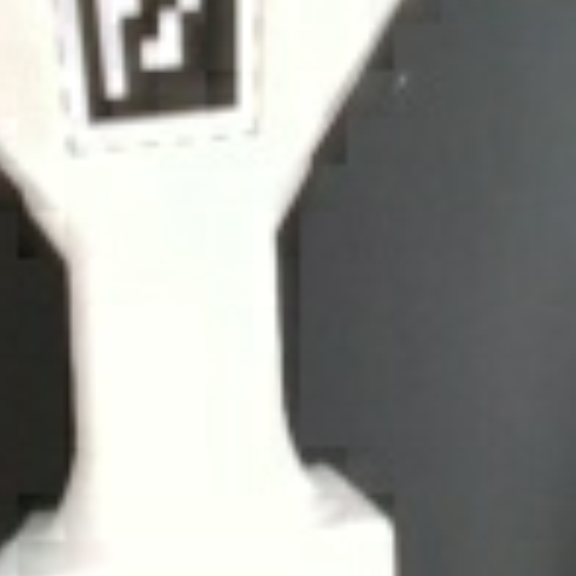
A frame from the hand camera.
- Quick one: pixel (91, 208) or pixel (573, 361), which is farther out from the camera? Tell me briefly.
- Of pixel (573, 361) and pixel (91, 208), the one farther from the camera is pixel (573, 361).
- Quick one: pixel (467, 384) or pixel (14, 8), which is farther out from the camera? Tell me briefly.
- Of pixel (14, 8) and pixel (467, 384), the one farther from the camera is pixel (467, 384).
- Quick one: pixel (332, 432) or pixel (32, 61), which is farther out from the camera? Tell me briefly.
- Of pixel (32, 61) and pixel (332, 432), the one farther from the camera is pixel (332, 432).
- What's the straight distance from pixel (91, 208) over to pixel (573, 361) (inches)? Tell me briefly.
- Measured in 3D, the distance from pixel (91, 208) to pixel (573, 361) is 4.1 inches.
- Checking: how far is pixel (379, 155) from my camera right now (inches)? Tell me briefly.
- Looking through the camera, pixel (379, 155) is about 7.7 inches away.
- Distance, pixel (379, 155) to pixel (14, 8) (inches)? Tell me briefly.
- Pixel (14, 8) lies at a distance from pixel (379, 155) of about 3.7 inches.
